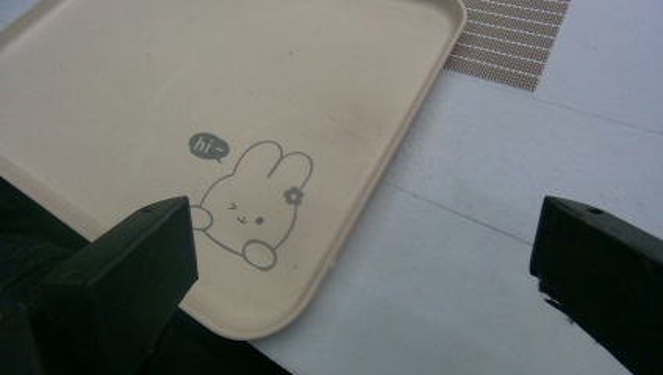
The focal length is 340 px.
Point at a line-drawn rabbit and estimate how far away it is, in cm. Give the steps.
Location: (244, 213)
Opposite edges: (226, 249), (277, 144)
Size in pixels = sqrt((277 - 226)^2 + (249 - 144)^2) = 117 px
Actual size ≈ 7.2 cm
Depth = focal length * actual size / size in pixels = 340 * 7.2 / 117 = 20.9 cm
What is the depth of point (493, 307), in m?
0.16
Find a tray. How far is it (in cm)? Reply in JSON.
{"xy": [235, 105], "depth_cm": 23.8}
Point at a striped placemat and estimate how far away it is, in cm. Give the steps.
Location: (501, 53)
Opposite edges: (467, 23), (551, 46)
Size in pixels = sqrt((551 - 467)^2 + (46 - 23)^2) = 87 px
Actual size ≈ 5.8 cm
Depth = focal length * actual size / size in pixels = 340 * 5.8 / 87 = 22.7 cm
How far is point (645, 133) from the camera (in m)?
0.19
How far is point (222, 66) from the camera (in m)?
0.26
